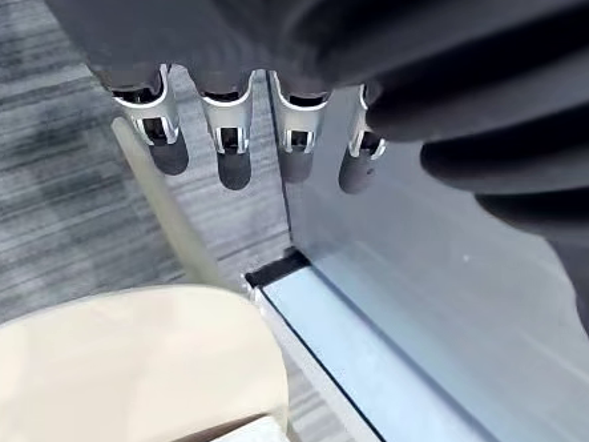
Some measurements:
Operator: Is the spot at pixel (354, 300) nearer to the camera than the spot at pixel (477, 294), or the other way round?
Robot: the spot at pixel (477, 294)
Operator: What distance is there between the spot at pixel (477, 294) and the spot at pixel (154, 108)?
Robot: 0.502 m
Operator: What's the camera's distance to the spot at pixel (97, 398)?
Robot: 0.290 m
